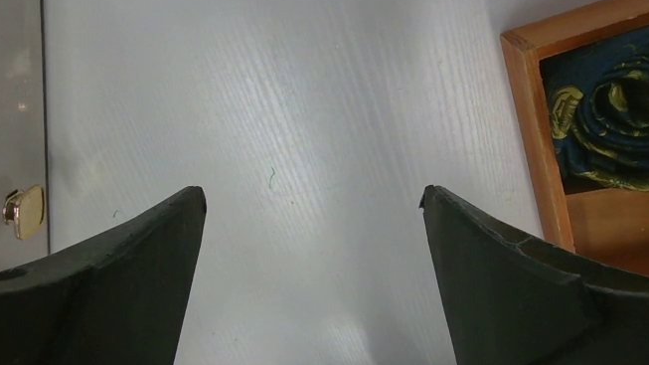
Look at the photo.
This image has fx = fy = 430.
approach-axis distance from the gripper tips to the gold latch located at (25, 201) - 0.074 m
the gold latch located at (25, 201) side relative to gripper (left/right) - left
